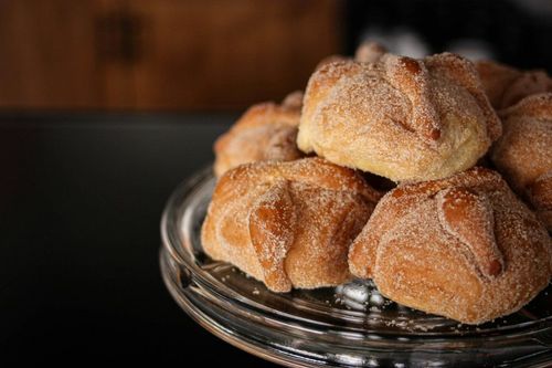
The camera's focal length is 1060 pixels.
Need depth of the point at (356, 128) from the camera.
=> 53.9 centimeters
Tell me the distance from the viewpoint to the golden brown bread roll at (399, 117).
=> 53.5 centimeters
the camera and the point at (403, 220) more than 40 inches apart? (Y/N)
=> N
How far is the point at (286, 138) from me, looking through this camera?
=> 59.9 centimeters
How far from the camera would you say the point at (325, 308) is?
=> 52.5 centimeters
